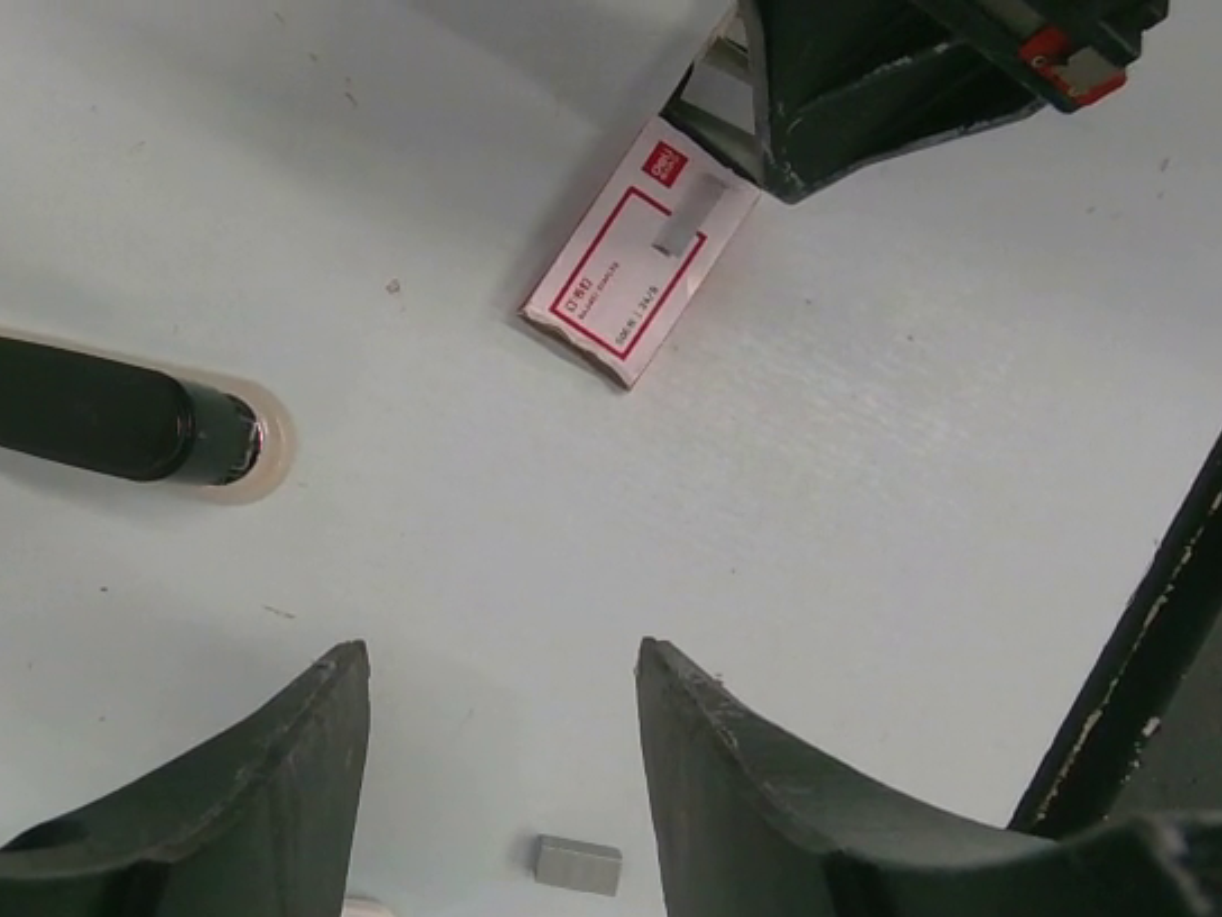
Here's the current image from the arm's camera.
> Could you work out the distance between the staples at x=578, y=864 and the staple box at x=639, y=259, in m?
0.183
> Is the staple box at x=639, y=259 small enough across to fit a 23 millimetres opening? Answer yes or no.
No
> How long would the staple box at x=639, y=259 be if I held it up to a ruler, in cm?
6.3
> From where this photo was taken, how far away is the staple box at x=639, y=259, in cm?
24.7
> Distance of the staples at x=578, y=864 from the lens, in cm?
27.5
